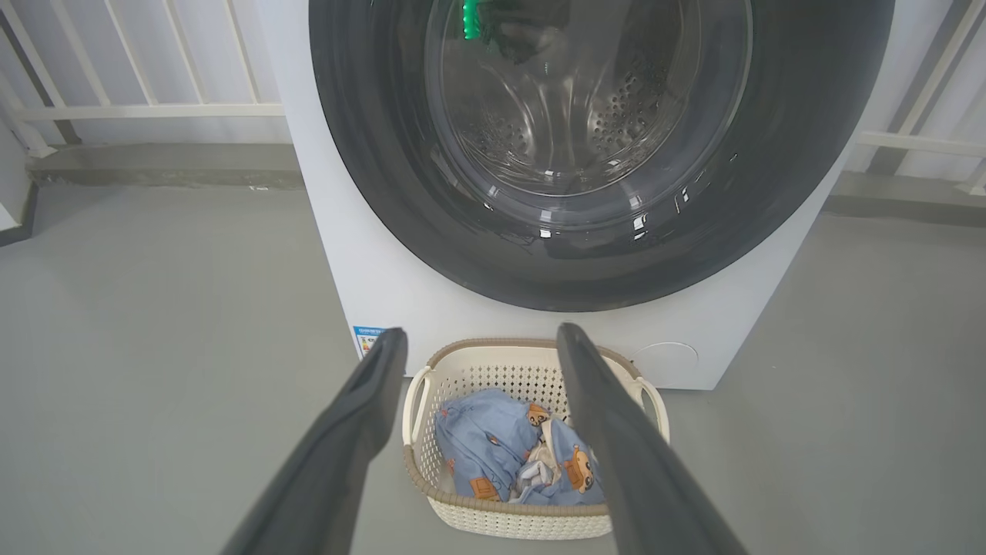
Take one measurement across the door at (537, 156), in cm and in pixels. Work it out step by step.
Physical span ≈ 45.5 cm
Opposite edges: (341, 156), (836, 156)
Span in the image = 836 − 341 = 495 px
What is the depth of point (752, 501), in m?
0.49
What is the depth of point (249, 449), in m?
0.54
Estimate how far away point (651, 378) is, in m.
0.60
